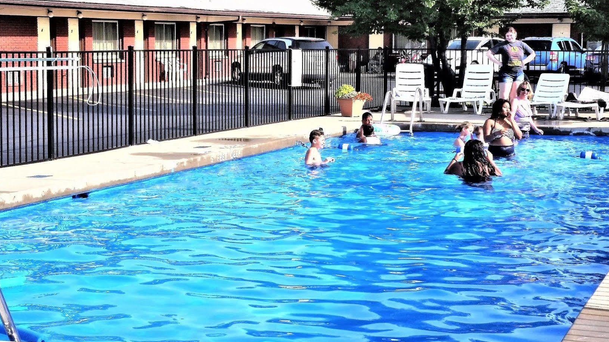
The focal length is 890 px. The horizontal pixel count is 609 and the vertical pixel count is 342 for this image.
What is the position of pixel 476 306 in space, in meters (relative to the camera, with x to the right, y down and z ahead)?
(1.34, 1.06, 6.95)

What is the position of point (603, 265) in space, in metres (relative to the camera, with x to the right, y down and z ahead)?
(2.76, 0.88, 8.22)

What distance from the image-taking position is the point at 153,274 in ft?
26.0

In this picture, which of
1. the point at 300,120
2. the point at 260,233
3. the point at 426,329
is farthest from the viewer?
the point at 300,120

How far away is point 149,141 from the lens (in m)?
15.8

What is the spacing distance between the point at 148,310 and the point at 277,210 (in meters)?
4.20

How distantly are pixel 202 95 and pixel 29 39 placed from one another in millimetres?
12215

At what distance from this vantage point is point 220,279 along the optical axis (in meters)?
7.79

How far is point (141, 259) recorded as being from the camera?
8.51 m

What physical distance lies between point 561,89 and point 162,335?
1612 cm

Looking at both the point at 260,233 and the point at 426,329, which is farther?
the point at 260,233

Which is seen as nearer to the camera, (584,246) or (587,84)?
(584,246)

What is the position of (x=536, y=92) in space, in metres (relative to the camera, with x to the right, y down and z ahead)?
(5.49, -1.85, 21.15)

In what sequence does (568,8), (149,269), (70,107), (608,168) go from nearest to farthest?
(149,269)
(608,168)
(70,107)
(568,8)

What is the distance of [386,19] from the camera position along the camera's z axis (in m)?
23.5

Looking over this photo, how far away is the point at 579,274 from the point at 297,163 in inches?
297

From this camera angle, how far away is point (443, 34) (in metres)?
24.4

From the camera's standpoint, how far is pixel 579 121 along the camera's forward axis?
2043 cm

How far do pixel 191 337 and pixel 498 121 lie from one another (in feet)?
31.4

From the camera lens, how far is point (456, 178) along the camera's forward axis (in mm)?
13108

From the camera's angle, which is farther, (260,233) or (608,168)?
(608,168)

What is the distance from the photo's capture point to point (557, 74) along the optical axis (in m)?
20.5

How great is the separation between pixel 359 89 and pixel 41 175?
12.9 metres
